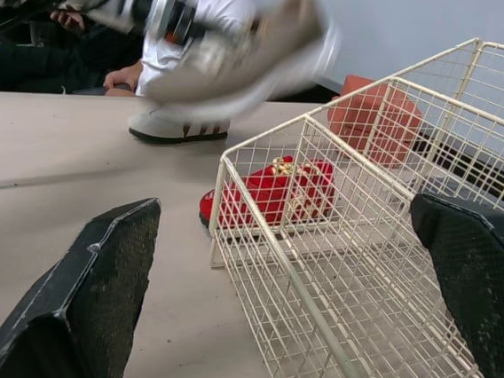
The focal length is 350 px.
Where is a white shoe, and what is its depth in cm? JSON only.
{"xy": [147, 126], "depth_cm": 48.4}
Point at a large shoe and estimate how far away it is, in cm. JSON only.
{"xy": [224, 75], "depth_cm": 34.3}
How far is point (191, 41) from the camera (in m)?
0.376
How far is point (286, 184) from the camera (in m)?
0.336
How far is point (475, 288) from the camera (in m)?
0.072
